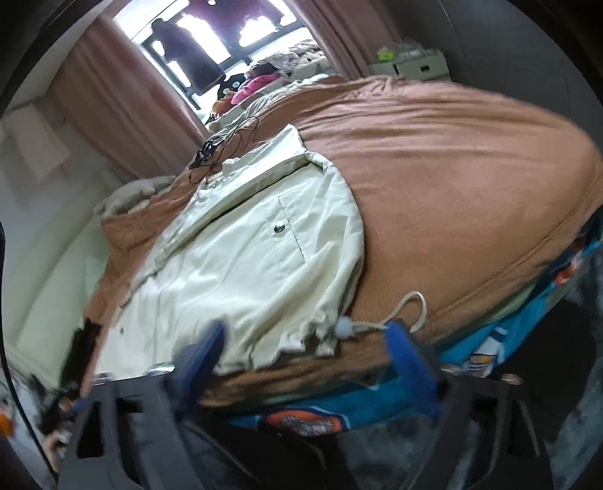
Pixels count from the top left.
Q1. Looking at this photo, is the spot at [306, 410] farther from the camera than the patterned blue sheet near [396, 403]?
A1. yes

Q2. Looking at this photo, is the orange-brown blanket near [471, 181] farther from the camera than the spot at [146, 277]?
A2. no

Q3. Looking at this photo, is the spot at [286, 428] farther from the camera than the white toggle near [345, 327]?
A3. yes

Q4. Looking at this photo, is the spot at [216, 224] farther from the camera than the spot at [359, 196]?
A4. yes

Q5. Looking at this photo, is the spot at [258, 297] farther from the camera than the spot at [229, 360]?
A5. yes

